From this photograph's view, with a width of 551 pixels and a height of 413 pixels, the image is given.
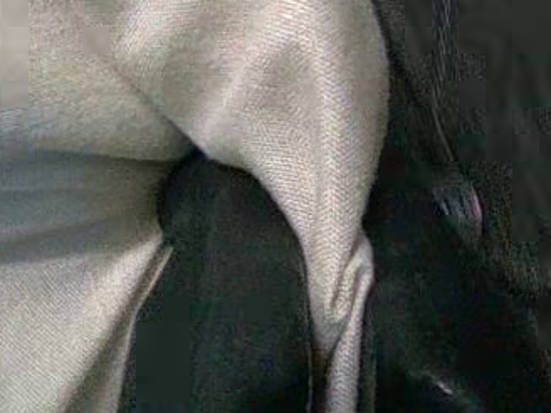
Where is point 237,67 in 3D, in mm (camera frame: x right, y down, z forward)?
(-4, -14, 67)

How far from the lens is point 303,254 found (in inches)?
2.62

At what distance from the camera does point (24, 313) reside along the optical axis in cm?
8.1

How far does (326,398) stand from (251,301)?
0.012 metres

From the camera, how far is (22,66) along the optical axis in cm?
7.1

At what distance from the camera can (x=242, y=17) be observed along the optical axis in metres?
0.066

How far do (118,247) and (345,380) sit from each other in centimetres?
3.2

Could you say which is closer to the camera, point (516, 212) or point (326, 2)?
point (326, 2)

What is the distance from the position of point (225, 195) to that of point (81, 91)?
2.0 centimetres

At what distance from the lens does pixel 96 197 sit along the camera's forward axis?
80mm

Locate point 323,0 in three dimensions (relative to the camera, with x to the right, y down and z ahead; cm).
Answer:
(0.4, -1.9, 6.3)

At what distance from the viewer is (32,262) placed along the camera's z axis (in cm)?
8.2

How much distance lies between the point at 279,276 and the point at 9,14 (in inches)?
1.55

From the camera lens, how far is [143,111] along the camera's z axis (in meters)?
0.074

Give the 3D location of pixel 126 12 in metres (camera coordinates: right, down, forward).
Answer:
(-0.015, -0.020, 0.069)

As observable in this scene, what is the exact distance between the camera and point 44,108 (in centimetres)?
7.2

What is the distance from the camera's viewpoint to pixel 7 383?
0.079 meters

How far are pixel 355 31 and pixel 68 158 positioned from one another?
0.035m

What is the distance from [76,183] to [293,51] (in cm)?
3.1
